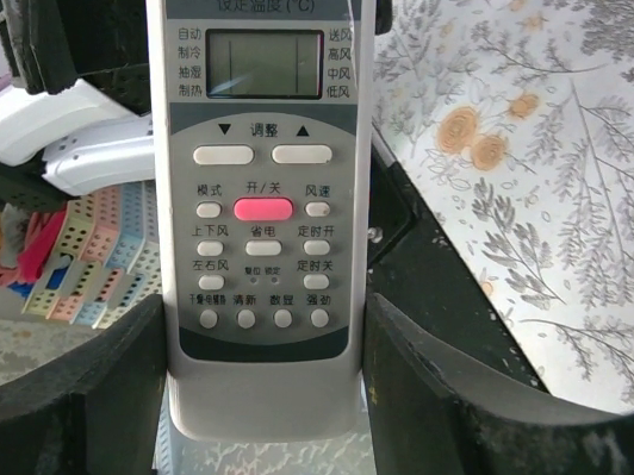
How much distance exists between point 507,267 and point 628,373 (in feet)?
0.313

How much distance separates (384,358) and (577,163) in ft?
0.907

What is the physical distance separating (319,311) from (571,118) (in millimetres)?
285

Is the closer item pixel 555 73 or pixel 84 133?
pixel 555 73

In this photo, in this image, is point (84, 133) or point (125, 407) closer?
point (125, 407)

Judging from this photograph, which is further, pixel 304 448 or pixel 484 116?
pixel 304 448

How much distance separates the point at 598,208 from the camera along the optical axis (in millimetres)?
317

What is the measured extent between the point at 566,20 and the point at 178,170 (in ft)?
1.148

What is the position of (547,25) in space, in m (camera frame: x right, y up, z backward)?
(0.163, 0.151, -0.383)

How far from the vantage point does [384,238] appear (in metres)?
0.440

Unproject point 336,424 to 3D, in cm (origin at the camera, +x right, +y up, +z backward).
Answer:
(0.5, -5.2, -14.4)

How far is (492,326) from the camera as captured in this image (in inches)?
13.72

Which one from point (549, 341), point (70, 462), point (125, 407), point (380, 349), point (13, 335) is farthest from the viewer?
point (13, 335)

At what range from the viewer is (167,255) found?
128 mm

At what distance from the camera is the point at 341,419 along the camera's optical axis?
5.65 inches

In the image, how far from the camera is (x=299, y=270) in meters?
0.131

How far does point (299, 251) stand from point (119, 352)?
52 millimetres

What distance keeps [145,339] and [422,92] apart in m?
0.408

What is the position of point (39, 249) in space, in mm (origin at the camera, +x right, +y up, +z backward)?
(-372, -16, -658)

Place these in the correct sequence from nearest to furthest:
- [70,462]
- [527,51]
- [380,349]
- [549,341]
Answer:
1. [70,462]
2. [380,349]
3. [549,341]
4. [527,51]

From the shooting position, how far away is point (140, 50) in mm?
194

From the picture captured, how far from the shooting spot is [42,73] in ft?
0.417

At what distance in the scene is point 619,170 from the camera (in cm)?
31.5
